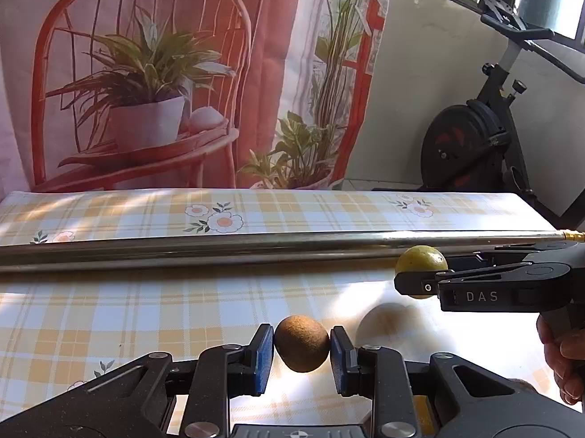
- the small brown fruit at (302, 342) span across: 2.4 cm.
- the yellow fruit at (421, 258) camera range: 25.8 cm.
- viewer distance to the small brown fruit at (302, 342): 14.4 cm.
